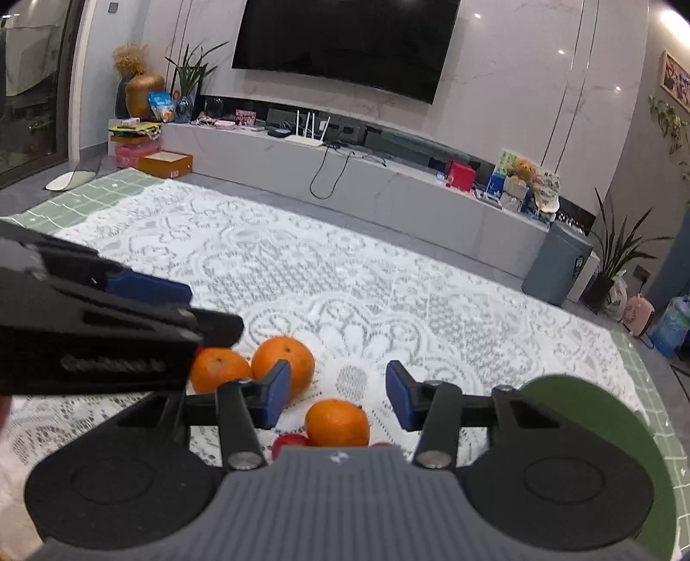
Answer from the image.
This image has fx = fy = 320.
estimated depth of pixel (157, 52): 1.64 meters
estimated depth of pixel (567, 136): 1.36 meters
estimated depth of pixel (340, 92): 1.61 meters
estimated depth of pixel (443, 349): 0.33 meters
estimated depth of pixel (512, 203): 1.55 meters
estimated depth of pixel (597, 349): 0.40 meters
